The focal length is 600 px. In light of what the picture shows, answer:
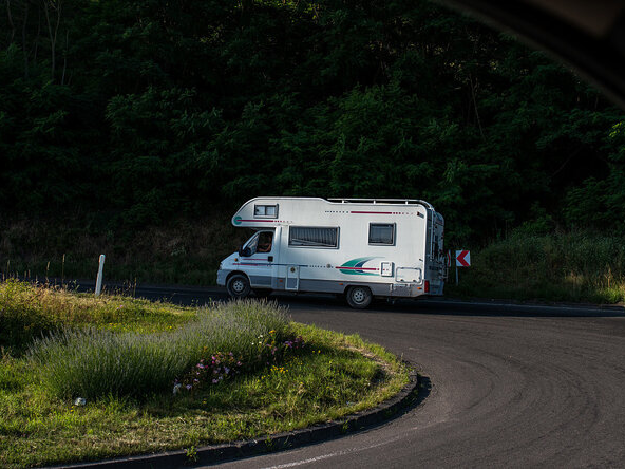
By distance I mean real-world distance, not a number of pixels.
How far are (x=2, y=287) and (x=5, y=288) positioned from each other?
0.32 ft

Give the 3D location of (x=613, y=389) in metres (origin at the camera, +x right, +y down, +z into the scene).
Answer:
(4.36, 2.23, 8.59)

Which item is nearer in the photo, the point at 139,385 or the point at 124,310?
the point at 139,385

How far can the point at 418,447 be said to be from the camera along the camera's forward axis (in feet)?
20.1

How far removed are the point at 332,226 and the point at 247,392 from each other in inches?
458

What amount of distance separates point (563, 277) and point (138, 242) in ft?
64.5

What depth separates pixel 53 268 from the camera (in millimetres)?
27298

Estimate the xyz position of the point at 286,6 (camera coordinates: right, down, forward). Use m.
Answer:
(-1.48, -13.02, 34.07)

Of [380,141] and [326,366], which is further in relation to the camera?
[380,141]

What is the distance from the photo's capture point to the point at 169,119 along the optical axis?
1213 inches

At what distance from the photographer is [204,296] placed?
66.3ft

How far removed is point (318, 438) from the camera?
254 inches

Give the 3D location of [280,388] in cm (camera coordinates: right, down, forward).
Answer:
(-41, 196, 759)

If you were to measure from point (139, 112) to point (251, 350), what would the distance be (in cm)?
2418

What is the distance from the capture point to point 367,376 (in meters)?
8.68

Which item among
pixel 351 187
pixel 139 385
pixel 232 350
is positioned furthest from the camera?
pixel 351 187

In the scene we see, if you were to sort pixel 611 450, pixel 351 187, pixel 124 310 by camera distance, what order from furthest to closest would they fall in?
pixel 351 187, pixel 124 310, pixel 611 450

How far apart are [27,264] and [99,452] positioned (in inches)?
977

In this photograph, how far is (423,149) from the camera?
2747cm

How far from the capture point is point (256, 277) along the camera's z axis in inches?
780

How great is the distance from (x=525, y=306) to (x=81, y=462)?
16681 millimetres

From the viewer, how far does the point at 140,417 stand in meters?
6.39

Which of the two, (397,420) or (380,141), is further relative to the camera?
(380,141)
